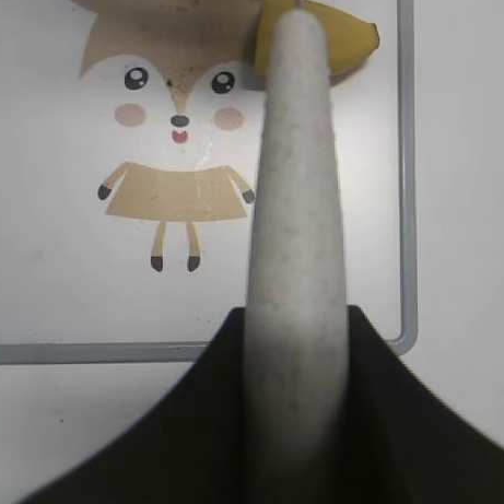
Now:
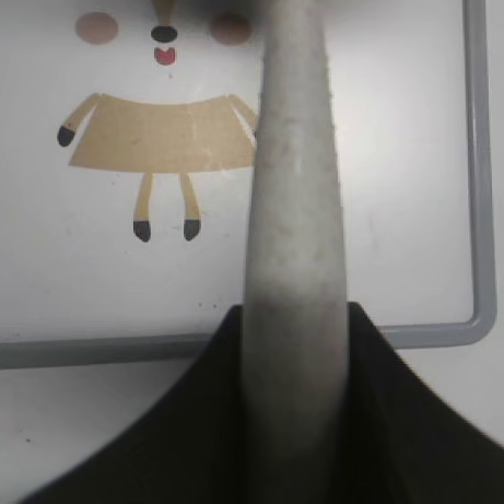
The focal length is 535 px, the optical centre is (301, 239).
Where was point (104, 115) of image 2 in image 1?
[132, 178]
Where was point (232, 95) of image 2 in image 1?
[228, 166]
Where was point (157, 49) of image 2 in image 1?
[174, 132]
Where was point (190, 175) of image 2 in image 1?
[194, 223]
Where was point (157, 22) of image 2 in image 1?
[175, 112]
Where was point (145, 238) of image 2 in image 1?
[159, 269]
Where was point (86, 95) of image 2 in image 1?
[120, 163]
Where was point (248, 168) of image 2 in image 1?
[239, 220]
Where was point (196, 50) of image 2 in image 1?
[202, 133]
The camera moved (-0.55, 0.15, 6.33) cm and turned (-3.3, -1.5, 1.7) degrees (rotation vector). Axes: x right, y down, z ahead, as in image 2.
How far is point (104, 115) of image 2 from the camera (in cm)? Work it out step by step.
In image 1: (132, 178)
Lens distortion: small
Corrected for the turn = (132, 178) rotated by (3.3, 1.5, -1.7) degrees = (144, 152)
Disparity in x = 144 - 104 = 40 px
Pixels from centre = 144 - 301 = -157 px
Depth = (focal length * move right - pixels from centre * move ahead) / disparity = (535 * (-0.55) - (-157) * 6.33) / 40 = (-294.25 - (-993.81)) / 40 = 699.56 / 40 = 17.5 cm
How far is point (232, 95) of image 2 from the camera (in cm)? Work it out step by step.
In image 1: (228, 166)
Lens distortion: small
Corrected for the turn = (228, 166) rotated by (3.3, 1.5, -1.7) degrees = (239, 137)
Disparity in y = 137 - 95 = 42 px
Pixels from centre = 137 - 239 = -102 px
Depth = (focal length * move down - pixels from centre * move ahead) / disparity = (535 * 0.15 - (-102) * 6.33) / 42 = (80.25 - (-645.66)) / 42 = 725.91 / 42 = 17.3 cm
